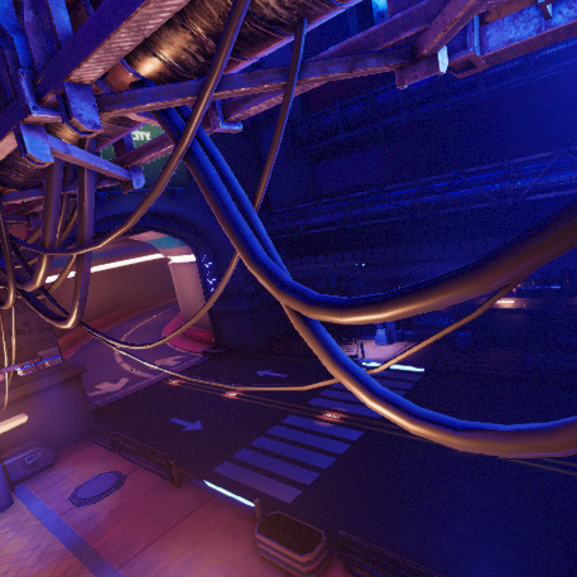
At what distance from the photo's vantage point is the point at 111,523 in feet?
50.0

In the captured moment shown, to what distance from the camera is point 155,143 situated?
591 cm

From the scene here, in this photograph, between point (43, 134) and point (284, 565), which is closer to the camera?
point (43, 134)

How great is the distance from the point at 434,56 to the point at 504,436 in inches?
112

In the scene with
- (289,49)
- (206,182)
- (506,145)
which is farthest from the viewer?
(289,49)

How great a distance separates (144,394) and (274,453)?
46.8 ft

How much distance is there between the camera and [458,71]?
149 inches

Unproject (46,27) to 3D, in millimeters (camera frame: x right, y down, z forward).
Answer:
(-1773, -1934, 3181)

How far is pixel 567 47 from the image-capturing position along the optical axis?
19814mm

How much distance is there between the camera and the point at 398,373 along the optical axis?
76.3 ft

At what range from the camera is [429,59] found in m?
3.13

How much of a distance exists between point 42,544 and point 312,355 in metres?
17.9

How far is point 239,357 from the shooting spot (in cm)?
3245

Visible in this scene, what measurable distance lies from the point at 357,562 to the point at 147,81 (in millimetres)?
11661

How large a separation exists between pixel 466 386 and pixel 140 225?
76.5 feet

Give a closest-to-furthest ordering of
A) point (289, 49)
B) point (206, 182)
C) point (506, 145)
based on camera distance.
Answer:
point (206, 182) → point (506, 145) → point (289, 49)

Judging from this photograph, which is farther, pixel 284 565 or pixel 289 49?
pixel 289 49

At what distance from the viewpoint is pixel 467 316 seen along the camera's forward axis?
8.88 feet

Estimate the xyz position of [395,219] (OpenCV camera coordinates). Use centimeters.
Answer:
(673, -429, 2452)

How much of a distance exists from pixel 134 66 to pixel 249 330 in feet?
95.4

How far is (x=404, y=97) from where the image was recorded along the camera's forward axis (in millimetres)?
25944

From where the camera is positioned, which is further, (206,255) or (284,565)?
(206,255)

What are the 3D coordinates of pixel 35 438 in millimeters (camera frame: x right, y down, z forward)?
(-12688, 7647, 21637)
